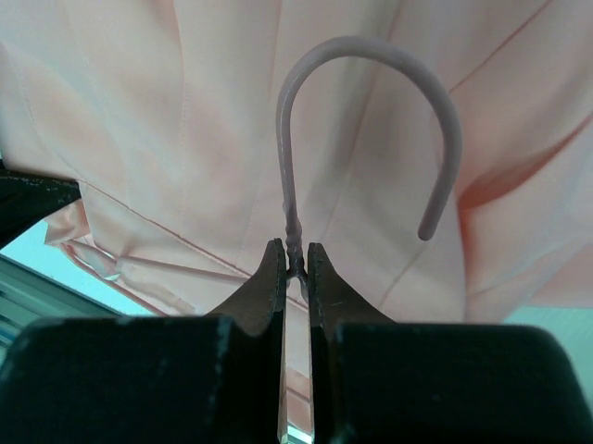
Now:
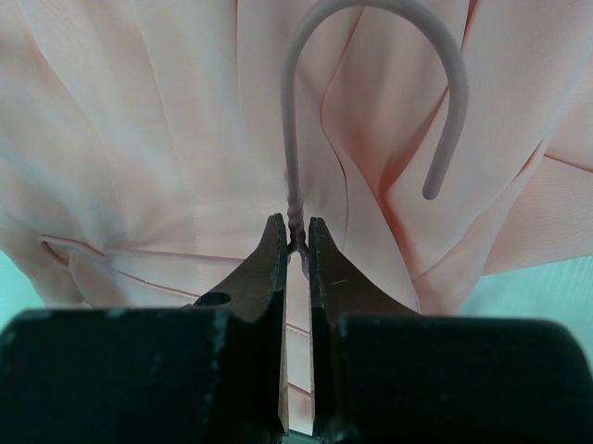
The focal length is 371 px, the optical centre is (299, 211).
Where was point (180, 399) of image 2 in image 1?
on the gripper
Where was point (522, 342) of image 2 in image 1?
on the gripper
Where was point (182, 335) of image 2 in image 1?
on the gripper
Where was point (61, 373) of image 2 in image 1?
on the gripper
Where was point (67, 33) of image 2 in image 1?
out of view
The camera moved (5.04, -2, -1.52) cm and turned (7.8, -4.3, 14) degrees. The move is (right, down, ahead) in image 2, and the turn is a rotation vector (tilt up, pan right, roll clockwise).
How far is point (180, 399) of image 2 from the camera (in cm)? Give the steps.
In image 1: it moves with the camera, so can't triangulate
Estimated depth ≈ 3.5 cm
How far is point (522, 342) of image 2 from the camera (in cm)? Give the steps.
In image 1: it moves with the camera, so can't triangulate
Estimated depth ≈ 3.8 cm
